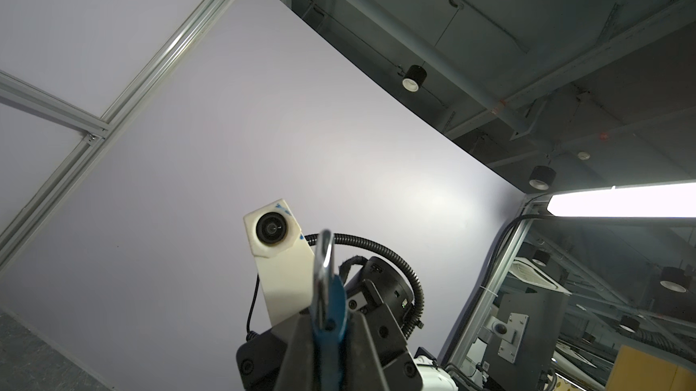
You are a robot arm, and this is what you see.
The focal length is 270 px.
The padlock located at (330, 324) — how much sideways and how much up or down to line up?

0.3 cm to the right; 1.3 cm up

